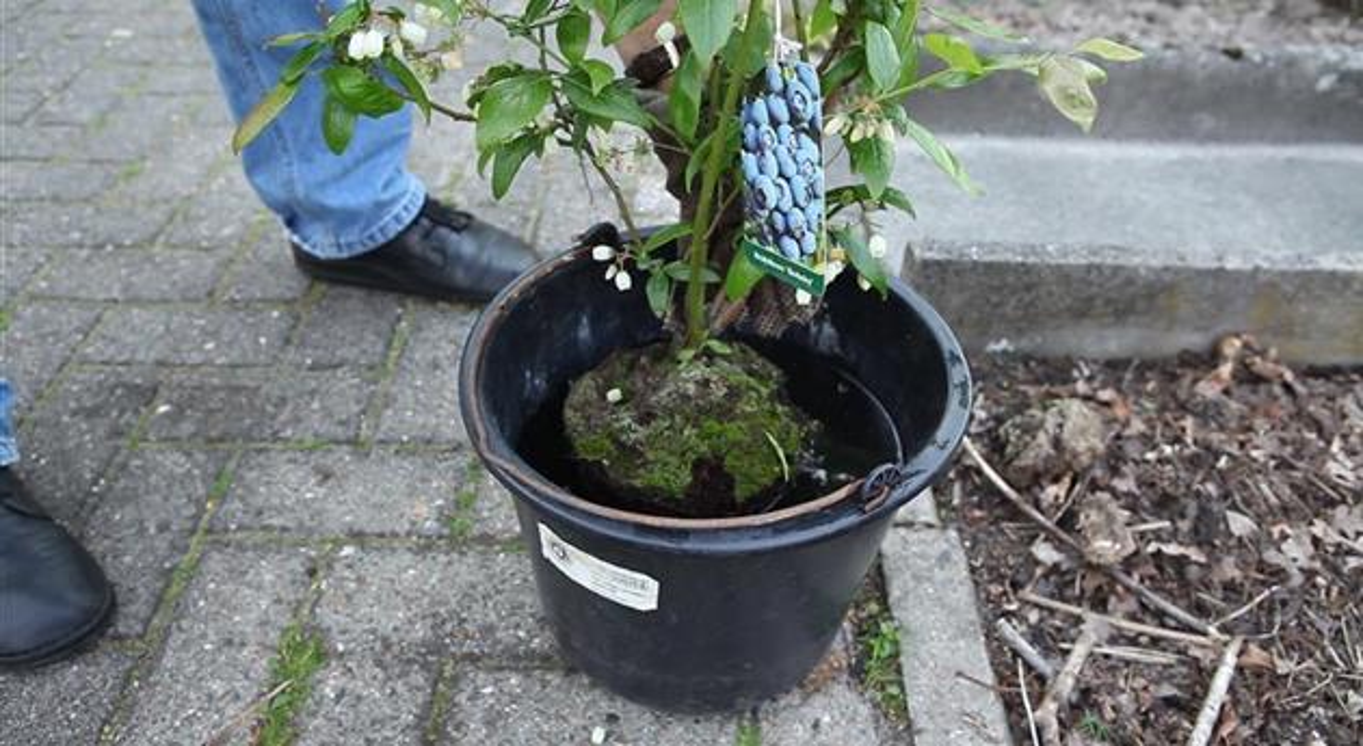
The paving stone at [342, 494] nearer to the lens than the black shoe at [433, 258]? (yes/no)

Yes

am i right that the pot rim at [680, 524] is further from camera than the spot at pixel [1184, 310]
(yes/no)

No

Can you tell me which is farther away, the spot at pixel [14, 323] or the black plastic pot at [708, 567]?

The spot at pixel [14, 323] sits farther back.

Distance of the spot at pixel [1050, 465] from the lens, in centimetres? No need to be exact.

Around 119 cm.

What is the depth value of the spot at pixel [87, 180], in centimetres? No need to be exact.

160 cm from the camera.

